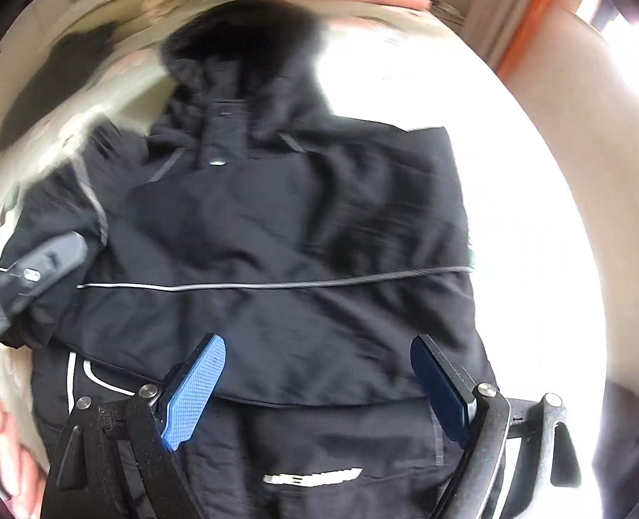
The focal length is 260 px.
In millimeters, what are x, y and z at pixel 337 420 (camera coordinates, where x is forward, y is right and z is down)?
(144, 12, 103)

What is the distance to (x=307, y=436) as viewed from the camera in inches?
5.49

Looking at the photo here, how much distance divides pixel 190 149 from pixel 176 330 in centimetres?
16.8

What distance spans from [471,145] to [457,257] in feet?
0.668

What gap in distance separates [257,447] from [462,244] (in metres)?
0.216

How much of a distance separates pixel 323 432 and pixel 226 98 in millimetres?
317

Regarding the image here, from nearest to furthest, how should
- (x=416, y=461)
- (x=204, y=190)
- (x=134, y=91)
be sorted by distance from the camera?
(x=416, y=461) < (x=204, y=190) < (x=134, y=91)

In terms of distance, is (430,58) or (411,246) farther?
(430,58)

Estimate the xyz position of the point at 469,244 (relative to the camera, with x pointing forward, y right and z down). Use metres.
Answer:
(0.188, 0.123, -0.012)

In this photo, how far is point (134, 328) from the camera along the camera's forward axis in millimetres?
163

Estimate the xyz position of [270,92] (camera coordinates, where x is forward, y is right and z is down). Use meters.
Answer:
(0.235, -0.053, -0.180)

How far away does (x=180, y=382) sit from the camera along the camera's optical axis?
0.230 feet

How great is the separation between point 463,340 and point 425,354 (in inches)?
3.85

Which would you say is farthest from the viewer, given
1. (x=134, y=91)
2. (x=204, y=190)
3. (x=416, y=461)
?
(x=134, y=91)

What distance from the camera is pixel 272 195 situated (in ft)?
0.668

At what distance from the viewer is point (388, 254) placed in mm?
186

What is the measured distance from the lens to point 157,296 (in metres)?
0.172

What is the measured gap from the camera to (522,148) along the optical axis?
29.6 centimetres

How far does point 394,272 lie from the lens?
181 millimetres

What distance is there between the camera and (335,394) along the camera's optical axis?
15.1cm

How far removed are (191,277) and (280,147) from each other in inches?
5.42

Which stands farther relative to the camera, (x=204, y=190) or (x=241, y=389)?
(x=204, y=190)
